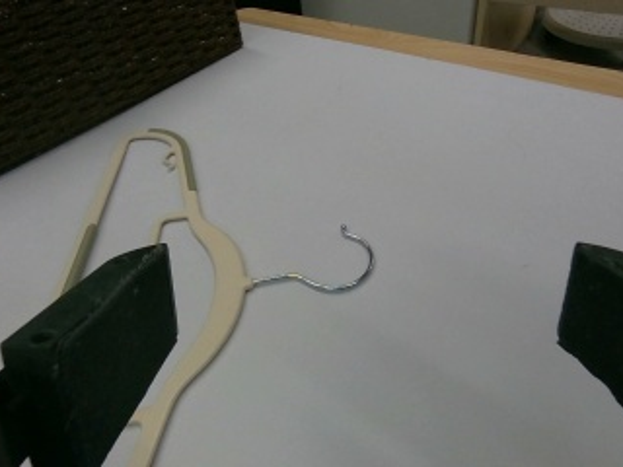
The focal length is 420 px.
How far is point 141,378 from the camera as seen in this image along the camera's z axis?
0.08 metres

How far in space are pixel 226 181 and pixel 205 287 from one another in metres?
0.10

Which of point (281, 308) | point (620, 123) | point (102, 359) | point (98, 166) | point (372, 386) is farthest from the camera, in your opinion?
point (98, 166)

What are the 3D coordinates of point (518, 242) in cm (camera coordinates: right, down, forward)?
(12.8, 0.5, 25.6)

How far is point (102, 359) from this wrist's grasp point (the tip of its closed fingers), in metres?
0.07

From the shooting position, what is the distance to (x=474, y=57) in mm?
476

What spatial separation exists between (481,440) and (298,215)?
18.0 cm

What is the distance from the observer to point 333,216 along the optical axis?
11.62 inches

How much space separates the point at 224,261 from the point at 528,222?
19.8cm

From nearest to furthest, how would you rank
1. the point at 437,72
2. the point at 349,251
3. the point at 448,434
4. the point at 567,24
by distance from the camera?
the point at 448,434
the point at 349,251
the point at 437,72
the point at 567,24

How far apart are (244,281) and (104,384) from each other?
0.20 meters

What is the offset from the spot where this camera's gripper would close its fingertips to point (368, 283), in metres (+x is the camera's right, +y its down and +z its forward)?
(0.021, 0.023, 0.139)

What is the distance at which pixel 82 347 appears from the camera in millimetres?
63

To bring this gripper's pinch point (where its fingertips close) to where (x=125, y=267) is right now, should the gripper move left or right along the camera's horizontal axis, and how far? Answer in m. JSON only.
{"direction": "left", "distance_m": 0.047}

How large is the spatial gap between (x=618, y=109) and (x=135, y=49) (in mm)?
449

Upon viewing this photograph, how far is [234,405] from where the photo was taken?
21.0 centimetres

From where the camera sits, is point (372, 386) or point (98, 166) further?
point (98, 166)

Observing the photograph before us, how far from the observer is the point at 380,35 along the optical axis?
55.2 cm

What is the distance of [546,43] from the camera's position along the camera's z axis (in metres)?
1.67

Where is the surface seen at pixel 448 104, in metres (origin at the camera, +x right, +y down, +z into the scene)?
(0.125, -0.118, 0.379)

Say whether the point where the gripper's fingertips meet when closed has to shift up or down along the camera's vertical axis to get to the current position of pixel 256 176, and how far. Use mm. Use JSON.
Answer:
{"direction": "up", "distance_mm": 52}

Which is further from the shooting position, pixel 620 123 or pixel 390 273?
pixel 620 123

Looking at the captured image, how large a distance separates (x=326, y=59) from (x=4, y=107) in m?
0.31

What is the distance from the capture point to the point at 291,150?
360 millimetres

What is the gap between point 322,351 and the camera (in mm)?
224

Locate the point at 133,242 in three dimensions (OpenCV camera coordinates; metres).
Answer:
(-0.126, 0.006, 0.306)

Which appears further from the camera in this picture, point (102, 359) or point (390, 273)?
point (390, 273)
